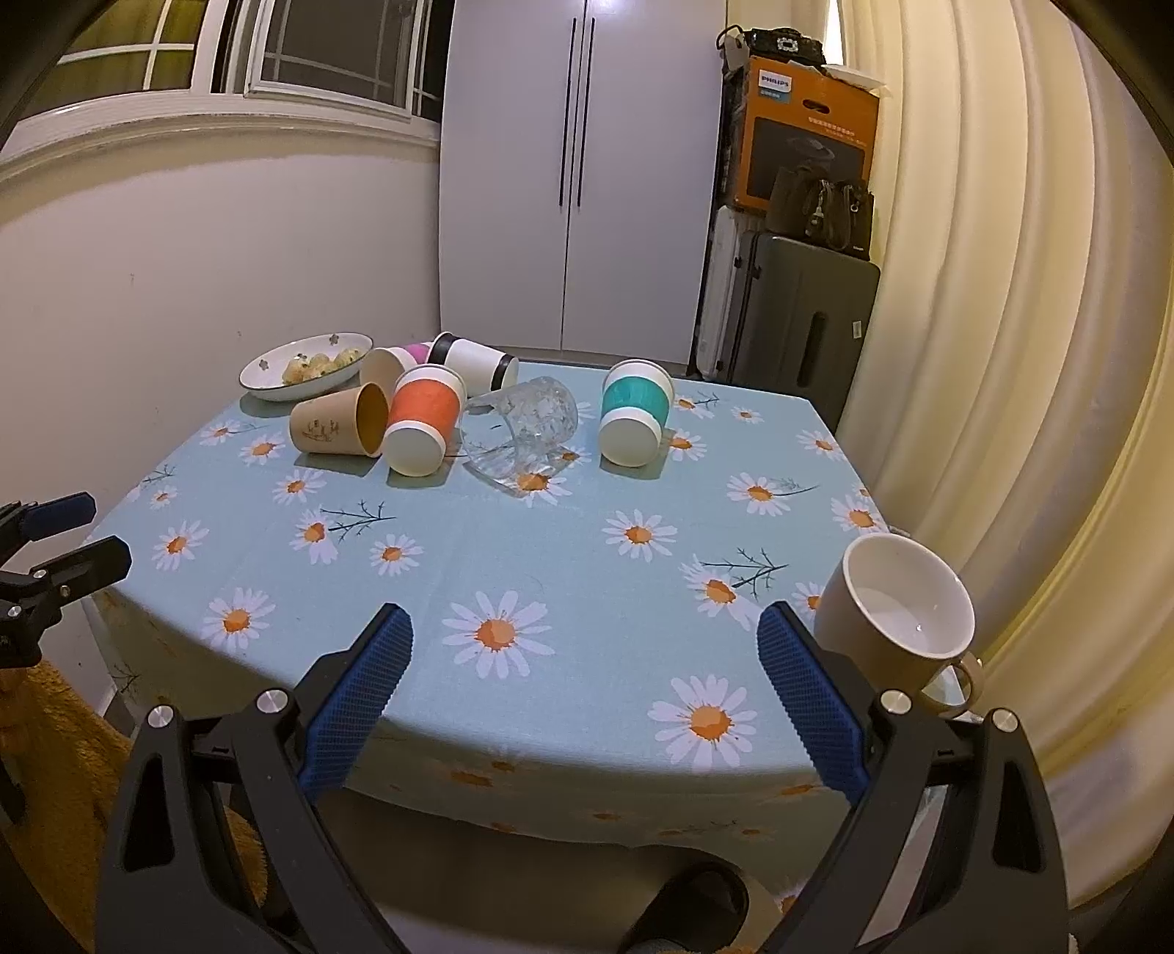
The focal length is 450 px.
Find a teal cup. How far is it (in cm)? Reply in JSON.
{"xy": [632, 422], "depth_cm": 38.3}
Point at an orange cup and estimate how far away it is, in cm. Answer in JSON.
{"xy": [424, 430], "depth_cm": 35.3}
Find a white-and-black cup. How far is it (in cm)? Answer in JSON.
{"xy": [473, 362], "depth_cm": 47.2}
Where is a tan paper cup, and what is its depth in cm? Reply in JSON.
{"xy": [338, 432], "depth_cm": 36.4}
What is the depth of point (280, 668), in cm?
21.4
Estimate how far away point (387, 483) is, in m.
0.37
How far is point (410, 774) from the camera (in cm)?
25.7
